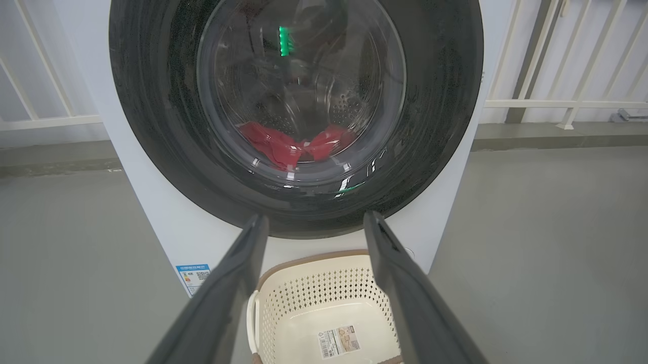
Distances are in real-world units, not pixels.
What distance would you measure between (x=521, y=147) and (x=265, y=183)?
1.339 metres

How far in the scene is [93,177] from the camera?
1.006m

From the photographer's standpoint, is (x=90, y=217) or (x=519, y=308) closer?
(x=519, y=308)

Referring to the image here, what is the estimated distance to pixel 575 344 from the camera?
43.9cm

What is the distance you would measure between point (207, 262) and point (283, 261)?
5.70 inches

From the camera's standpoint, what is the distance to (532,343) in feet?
1.467

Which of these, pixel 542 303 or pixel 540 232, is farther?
pixel 540 232

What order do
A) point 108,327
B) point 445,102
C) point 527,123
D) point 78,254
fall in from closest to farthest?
point 445,102, point 108,327, point 78,254, point 527,123

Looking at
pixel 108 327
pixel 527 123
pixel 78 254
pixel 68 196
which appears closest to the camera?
pixel 108 327

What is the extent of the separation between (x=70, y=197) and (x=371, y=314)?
1.122 m

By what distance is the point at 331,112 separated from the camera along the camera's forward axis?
436 millimetres

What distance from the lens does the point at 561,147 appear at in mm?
1194

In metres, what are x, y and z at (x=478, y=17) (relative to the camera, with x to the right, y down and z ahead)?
(0.184, -0.190, 0.286)

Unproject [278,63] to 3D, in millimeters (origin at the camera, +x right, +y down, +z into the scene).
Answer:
(-67, -172, 374)

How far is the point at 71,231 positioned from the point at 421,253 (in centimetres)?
99.9

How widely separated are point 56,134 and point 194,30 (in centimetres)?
123.1

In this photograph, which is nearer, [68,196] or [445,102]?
[445,102]

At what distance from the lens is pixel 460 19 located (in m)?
0.285

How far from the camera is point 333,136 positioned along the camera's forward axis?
0.459 m

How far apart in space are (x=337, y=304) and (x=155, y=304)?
15.63 inches

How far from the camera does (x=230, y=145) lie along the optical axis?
0.387m

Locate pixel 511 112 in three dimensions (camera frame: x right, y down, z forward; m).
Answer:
(1.006, -0.345, 1.300)

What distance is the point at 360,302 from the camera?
53.3cm
